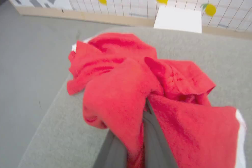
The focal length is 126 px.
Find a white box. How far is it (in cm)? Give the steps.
Location: (178, 19)
Edges: (156, 15), (201, 20)
Apparent size = sqrt((201 - 156)^2 + (20 - 15)^2) = 45 px
Actual size ≈ 22.4 cm
Depth = focal length * actual size / apparent size = 126 * 22.4 / 45 = 62.7 cm
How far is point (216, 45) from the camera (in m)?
0.241
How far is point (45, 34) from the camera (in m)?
0.905
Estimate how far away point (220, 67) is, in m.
0.209
